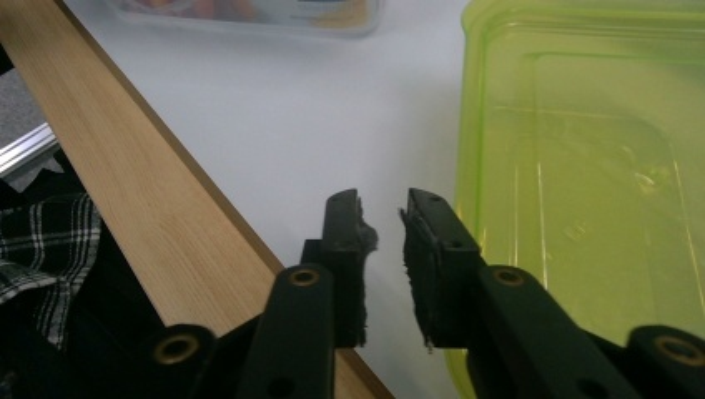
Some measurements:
(1) Could you check which is nearer to the camera, point x=263, y=24 or point x=601, y=200? Tell me briefly.
Solution: I'd say point x=601, y=200.
(2) Along the camera's viewing axis, how much farther is point x=183, y=138 than the shallow translucent lime-green plastic container seen at x=582, y=167 (centimeters)? Tell me briefly.
Solution: 2.9 cm more distance.
(3) How far into the scene is point x=494, y=25, counting from the camera (centimeters)? Tell me briefly.
Solution: Point x=494, y=25 sits about 20.4 cm away.
(4) How far is point x=44, y=52 from where the picture was taken (centimeters)? Tell me briefly.
Solution: The camera is 23.8 cm from point x=44, y=52.
(5) Q: distance between point x=183, y=138 and the shallow translucent lime-green plastic container seen at x=582, y=167 (centimeters)? Tell me briefly.
Solution: Approximately 19.7 cm.
(6) Looking at this photo, is point x=67, y=78 or point x=379, y=95 farther from where the picture was taken? Tell me briefly.
Solution: Point x=67, y=78, I'd say.
